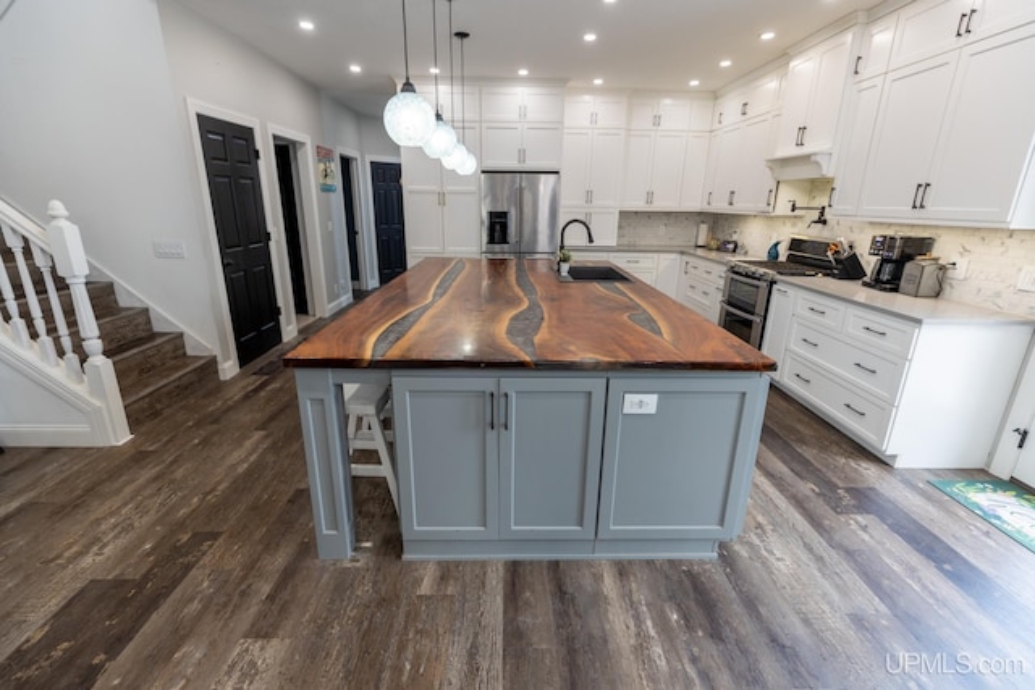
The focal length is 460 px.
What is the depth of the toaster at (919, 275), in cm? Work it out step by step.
Edges: (901, 277), (944, 277)
True size ≈ 27.4 cm
Apparent size = 944 − 901 = 43 px
Distance = focal length × true size / apparent size = 460 × 27.4 / 43 = 293.1 cm
